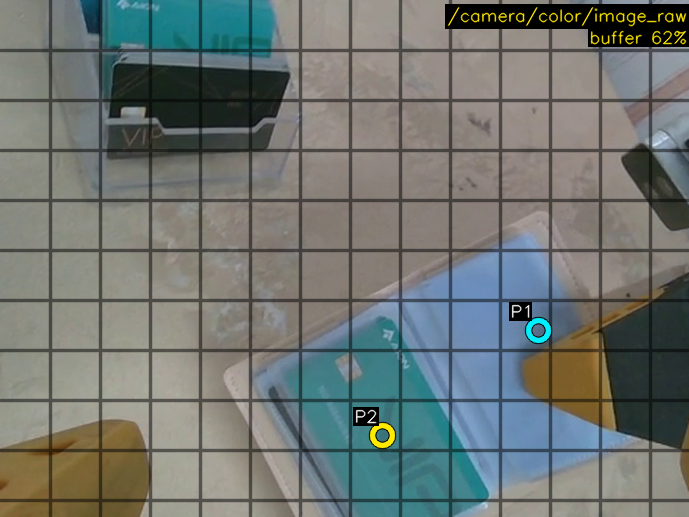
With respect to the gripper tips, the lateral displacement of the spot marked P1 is 5.3 centimetres to the right.
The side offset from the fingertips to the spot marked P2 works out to 1.0 centimetres to the left.
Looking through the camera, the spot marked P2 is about 22.3 centimetres away.
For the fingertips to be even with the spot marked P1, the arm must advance 11.4 centimetres.
